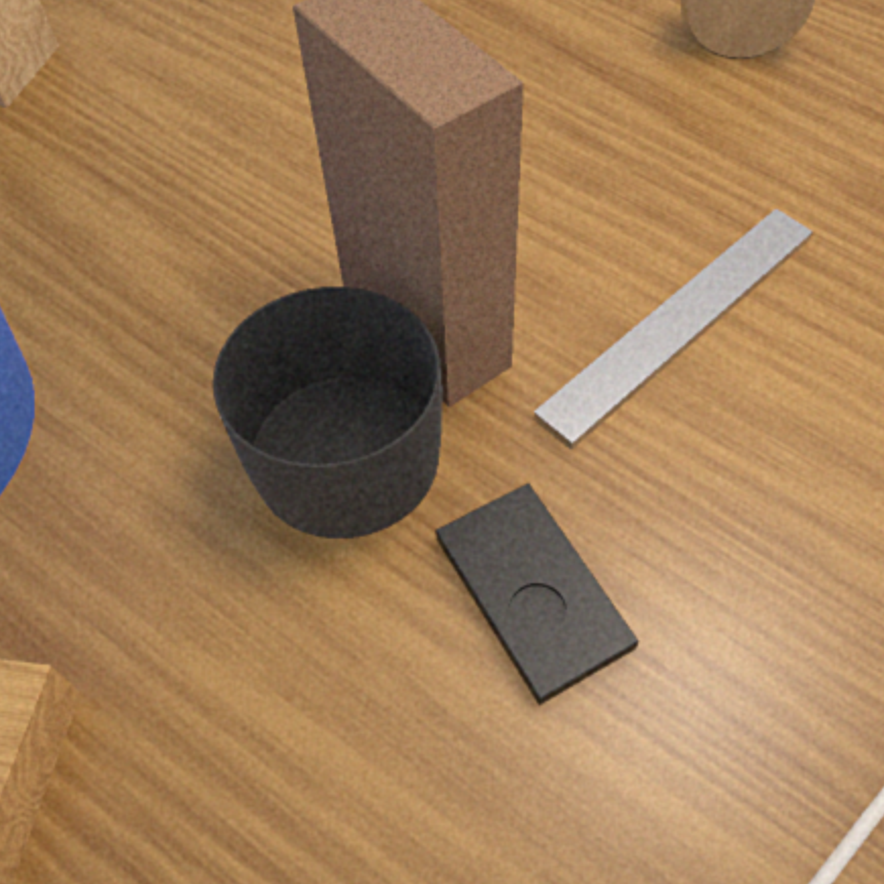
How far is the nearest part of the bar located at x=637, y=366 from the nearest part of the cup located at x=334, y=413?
Roughly 2.0 inches
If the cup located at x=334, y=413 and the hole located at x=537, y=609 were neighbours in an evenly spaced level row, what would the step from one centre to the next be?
Roughly 5.0 inches
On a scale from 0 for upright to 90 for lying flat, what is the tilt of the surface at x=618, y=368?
Roughly 90°
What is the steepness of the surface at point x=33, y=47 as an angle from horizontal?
Roughly 90°
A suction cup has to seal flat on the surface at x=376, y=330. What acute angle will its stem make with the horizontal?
Roughly 1°
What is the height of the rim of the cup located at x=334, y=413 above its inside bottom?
Roughly 2.5 inches
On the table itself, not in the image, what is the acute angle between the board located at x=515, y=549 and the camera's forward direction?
Roughly 25°
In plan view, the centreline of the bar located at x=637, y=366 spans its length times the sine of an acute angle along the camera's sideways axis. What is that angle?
Roughly 50°
